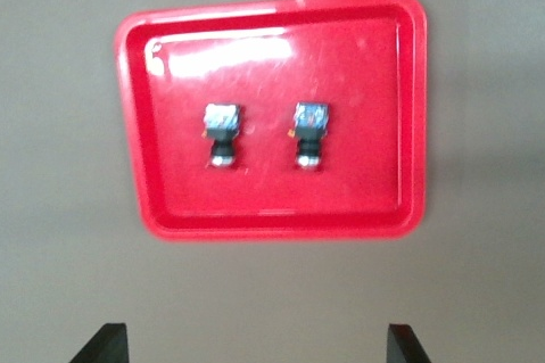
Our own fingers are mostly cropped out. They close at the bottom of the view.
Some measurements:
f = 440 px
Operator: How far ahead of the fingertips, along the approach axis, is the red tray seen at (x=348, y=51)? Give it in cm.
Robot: Approx. 34 centimetres.
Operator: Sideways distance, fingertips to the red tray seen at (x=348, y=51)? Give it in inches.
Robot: 3 inches right.
